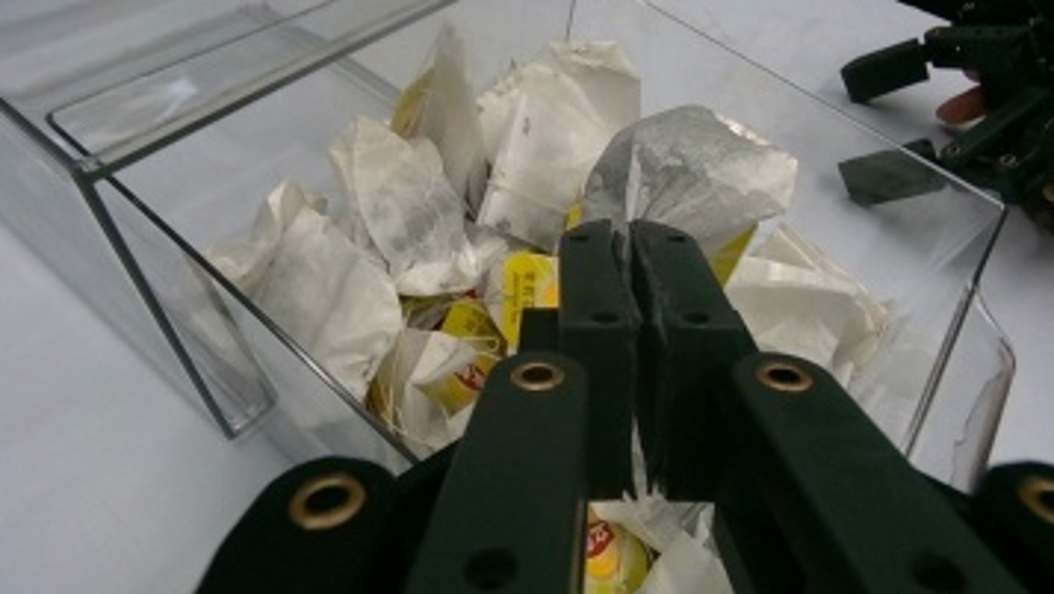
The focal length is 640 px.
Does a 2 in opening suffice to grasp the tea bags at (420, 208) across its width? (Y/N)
Y

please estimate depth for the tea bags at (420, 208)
6.9 in

